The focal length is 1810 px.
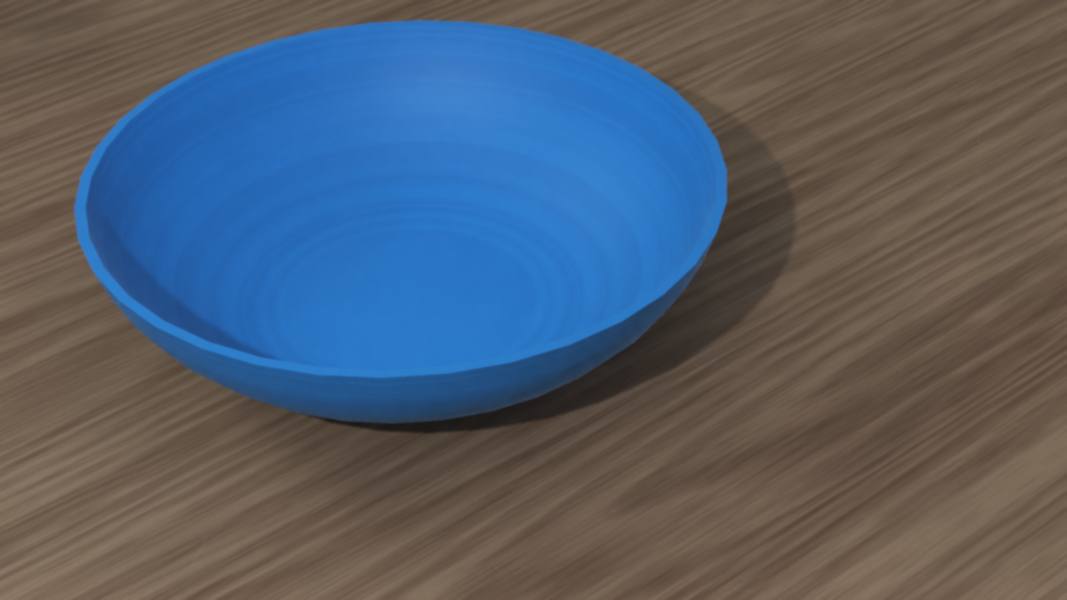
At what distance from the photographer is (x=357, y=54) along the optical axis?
578 mm

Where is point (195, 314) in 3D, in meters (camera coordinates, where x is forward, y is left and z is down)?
(0.514, 0.096, 0.004)

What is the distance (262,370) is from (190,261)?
102 mm

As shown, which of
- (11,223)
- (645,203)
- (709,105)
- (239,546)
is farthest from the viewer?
(709,105)

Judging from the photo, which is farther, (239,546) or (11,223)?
(11,223)

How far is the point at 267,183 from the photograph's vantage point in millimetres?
564

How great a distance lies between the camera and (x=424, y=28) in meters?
0.58

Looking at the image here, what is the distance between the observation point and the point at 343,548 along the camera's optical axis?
457 millimetres

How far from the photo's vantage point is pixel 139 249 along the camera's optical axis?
51.7cm

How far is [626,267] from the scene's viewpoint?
20.83 inches

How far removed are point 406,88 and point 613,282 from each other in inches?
4.10

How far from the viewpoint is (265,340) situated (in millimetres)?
517

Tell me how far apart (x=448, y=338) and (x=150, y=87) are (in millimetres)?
188

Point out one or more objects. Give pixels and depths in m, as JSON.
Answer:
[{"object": "bowl", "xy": [402, 216], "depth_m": 0.568}]

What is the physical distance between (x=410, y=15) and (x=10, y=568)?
11.91 inches

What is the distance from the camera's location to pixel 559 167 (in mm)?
566

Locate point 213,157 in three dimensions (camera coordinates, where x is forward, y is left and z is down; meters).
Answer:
(0.556, 0.098, -0.044)

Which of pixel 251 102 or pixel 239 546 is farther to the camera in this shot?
pixel 251 102
